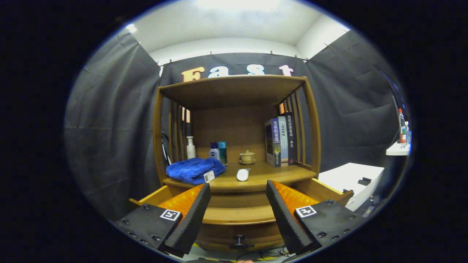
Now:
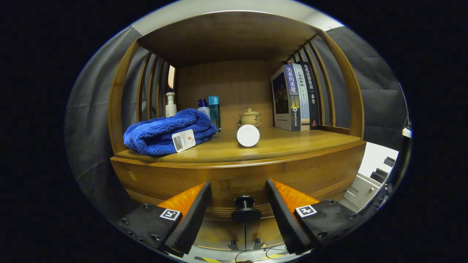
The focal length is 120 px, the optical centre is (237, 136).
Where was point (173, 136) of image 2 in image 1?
[204, 175]
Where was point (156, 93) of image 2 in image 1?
[180, 137]
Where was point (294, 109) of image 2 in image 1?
[276, 153]
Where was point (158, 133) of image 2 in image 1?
[198, 174]
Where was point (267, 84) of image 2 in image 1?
[261, 128]
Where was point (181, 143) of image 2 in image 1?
[208, 178]
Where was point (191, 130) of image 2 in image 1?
[212, 171]
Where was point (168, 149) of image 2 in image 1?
[202, 181]
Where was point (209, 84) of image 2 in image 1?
[218, 128]
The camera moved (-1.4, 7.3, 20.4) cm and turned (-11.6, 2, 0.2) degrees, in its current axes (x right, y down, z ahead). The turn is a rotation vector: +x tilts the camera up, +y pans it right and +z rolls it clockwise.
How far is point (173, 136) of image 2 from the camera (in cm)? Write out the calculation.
Match in image 1: (204, 175)
Lens distortion: too large to triangulate
Depth by eye: about 18.2 cm
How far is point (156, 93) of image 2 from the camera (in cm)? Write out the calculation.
Match in image 1: (180, 137)
Lens distortion: too large to triangulate
Depth by eye: about 33.1 cm
